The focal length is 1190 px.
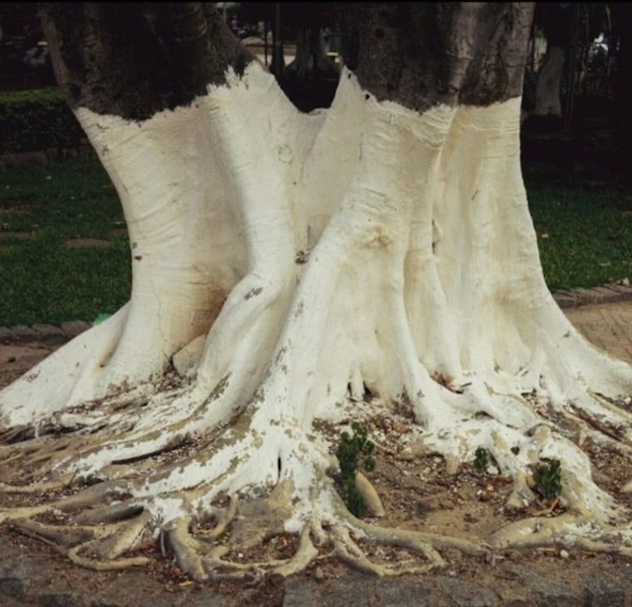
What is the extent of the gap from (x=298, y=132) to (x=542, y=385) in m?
1.66

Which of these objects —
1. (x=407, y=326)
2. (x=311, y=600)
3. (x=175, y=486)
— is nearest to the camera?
(x=311, y=600)

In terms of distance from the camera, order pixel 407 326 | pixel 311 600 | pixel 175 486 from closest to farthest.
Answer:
pixel 311 600, pixel 175 486, pixel 407 326

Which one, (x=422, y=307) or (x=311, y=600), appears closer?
(x=311, y=600)

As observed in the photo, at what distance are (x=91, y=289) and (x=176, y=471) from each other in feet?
14.5

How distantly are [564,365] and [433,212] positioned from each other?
3.34ft

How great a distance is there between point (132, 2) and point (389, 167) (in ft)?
8.44

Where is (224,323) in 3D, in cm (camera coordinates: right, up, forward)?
(-39, -8, 509)

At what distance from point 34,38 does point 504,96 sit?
80.7 ft

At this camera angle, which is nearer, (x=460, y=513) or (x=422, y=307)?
(x=460, y=513)

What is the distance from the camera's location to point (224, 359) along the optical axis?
509 cm

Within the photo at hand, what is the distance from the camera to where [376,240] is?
5117 millimetres

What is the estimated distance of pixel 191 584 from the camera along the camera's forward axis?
3920 mm

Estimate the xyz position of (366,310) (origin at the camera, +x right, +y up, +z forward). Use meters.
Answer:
(0.22, -0.03, 5.24)

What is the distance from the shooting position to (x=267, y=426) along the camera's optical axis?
15.3ft

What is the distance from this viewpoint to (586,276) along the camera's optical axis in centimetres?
920

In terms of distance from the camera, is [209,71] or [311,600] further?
[209,71]

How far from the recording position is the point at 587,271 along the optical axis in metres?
9.39

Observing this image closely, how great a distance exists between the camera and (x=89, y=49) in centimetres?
516

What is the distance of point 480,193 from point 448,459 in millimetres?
1301

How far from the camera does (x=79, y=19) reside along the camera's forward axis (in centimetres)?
509

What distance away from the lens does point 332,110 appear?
5.31 m

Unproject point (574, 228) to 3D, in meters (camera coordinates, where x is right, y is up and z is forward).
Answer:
(2.44, 0.71, 11.27)
